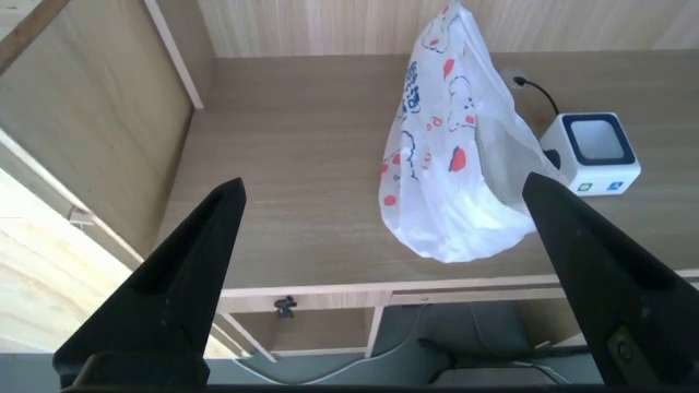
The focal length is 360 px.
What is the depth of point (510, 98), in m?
0.544
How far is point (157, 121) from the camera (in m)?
0.526
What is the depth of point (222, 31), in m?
0.655
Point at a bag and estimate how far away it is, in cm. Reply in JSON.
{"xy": [462, 154], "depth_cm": 39.9}
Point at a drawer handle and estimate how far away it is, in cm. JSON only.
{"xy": [285, 304], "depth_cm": 49.1}
